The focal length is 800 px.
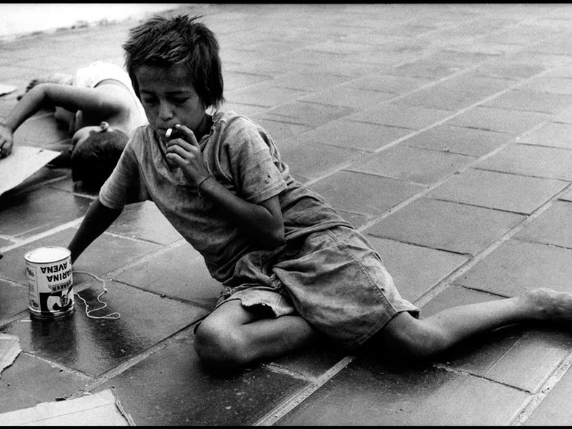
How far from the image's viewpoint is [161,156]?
2393 mm

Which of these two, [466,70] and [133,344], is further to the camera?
[466,70]

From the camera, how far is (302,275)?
230 centimetres

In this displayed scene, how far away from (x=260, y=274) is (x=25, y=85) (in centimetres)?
382

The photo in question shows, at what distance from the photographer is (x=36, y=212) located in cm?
348

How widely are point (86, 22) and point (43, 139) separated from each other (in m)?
4.00

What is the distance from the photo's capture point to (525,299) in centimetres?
240

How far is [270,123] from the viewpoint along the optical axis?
4.66 m

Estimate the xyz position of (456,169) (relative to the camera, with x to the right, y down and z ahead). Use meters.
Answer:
(0.83, -0.22, 3.87)

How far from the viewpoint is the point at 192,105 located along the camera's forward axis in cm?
226

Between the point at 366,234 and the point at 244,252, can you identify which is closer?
the point at 244,252

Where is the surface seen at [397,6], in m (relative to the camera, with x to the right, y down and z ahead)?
(1.34, -2.49, 9.55)

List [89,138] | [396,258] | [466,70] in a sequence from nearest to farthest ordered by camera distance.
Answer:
1. [396,258]
2. [89,138]
3. [466,70]

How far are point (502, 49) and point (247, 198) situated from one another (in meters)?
5.09

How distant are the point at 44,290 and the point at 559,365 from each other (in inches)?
60.0

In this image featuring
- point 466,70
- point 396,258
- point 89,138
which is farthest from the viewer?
point 466,70

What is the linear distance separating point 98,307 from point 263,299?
2.06 feet

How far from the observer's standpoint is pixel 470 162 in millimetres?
3959

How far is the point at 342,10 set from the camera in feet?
30.3

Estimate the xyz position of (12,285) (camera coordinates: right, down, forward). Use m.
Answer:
(-0.94, 0.24, 2.75)

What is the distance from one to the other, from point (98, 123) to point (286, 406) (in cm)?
245

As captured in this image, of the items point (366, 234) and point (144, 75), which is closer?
point (144, 75)

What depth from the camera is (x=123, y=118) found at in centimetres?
395
